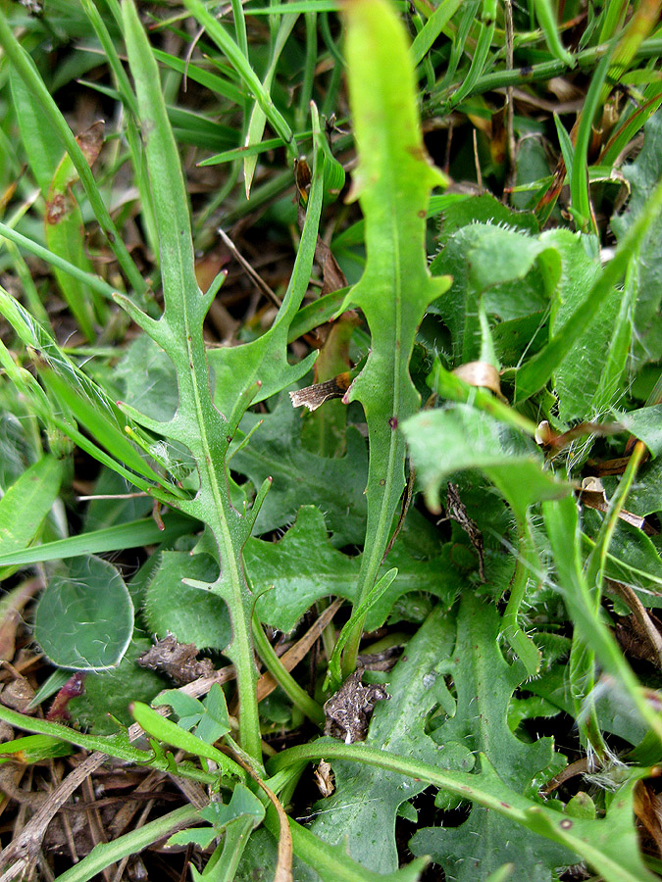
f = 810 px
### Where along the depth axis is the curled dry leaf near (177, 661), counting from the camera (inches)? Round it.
6

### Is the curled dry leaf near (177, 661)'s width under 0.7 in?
Yes.

